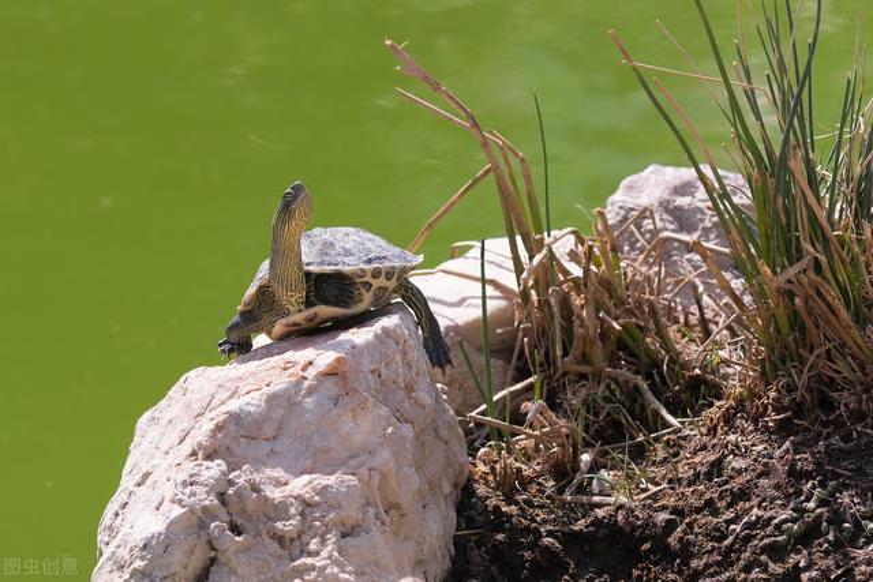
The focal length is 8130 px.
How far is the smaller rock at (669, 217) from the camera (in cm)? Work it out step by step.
Opposite edges: (684, 166), (684, 308)
Actual size ≈ 13.3 cm
Apparent size = 308 - 166 = 142 px
Distance = focal length × actual size / apparent size = 8130 × 13.3 / 142 = 761.5 cm
